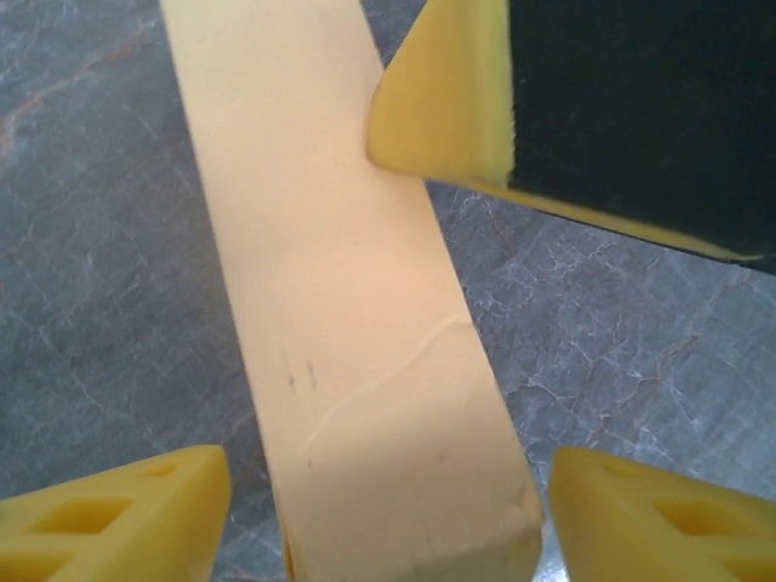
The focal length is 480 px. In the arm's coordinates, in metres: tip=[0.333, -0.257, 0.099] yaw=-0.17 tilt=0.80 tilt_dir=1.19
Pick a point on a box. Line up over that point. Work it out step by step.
Box: at (353, 304)
Spot straight below the gripper: (388, 468)
Gap right in the picture ≈ -0.009 m
Gap up in the picture ≈ 0.028 m
Picture right, in the arm's axes = (cos(yaw), sin(yaw)) = (cos(-0.17), sin(-0.17)) = (0.986, -0.169)
Picture up, in the arm's axes = (-sin(yaw), cos(yaw)) = (0.169, 0.986)
Move = gap right × picture right + gap up × picture up = -0.009 × (0.986, -0.169) + 0.028 × (0.169, 0.986) = (-0.004, 0.029) m
New position = tip + move = (0.333, -0.257) + (-0.004, 0.029) = (0.329, -0.228) m
Distance to move = √((-0.004)² + 0.029²) = 0.029 m
Lined up before moving (within 0.02 m)? 0.029 ≥ 0.02, so no
